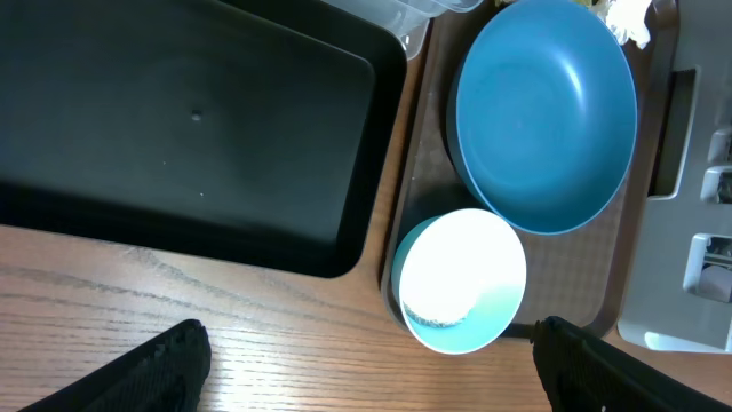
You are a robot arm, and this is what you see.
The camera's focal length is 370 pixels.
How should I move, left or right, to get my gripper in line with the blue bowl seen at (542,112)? right
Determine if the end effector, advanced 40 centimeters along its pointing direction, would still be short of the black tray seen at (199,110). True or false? false
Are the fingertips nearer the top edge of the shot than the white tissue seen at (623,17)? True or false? false
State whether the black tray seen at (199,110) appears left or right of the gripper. left
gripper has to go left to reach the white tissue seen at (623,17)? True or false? false
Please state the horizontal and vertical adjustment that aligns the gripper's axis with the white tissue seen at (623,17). right: 24.9 centimeters, up: 8.0 centimeters
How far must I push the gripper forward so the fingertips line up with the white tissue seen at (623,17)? 33.3 centimeters
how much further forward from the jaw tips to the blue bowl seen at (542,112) 29.8 centimeters
